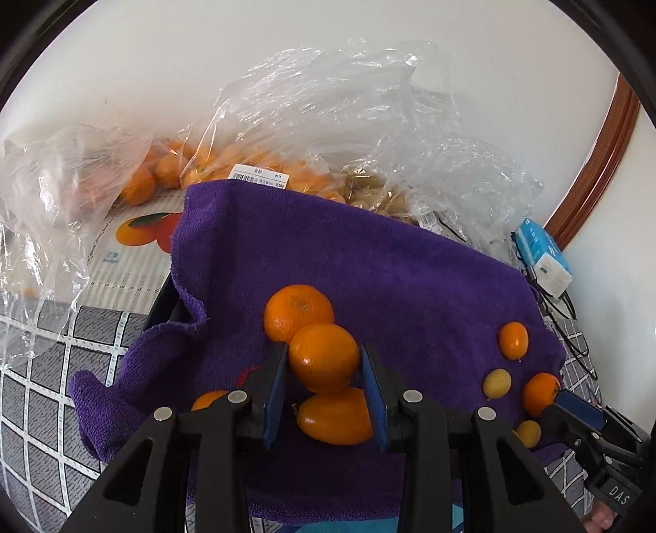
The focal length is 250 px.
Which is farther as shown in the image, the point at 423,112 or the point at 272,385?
the point at 423,112

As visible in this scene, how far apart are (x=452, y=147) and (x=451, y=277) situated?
0.518 ft

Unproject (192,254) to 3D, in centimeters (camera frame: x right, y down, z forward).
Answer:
(-7.6, -1.7, 13.1)

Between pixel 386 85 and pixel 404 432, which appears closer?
pixel 404 432

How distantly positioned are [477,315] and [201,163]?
30.2cm

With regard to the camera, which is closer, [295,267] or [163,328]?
[163,328]

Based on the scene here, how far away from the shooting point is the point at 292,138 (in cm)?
22.1

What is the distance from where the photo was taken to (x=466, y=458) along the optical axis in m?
0.057

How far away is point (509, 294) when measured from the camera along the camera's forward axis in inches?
8.93

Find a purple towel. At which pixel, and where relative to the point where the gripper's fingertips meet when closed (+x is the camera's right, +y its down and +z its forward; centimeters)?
(369, 262), offset (3.8, -5.3, 7.7)

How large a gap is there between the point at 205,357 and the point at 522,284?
1.021ft

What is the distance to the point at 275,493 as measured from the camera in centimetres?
9.0

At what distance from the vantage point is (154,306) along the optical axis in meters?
0.105

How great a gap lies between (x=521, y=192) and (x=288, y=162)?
0.282 m

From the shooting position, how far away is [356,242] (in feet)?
0.673

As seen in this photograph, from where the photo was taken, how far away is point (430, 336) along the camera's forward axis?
179mm

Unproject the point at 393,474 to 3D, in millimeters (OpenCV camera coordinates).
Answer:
(40, 109, 110)

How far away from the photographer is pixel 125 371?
79mm
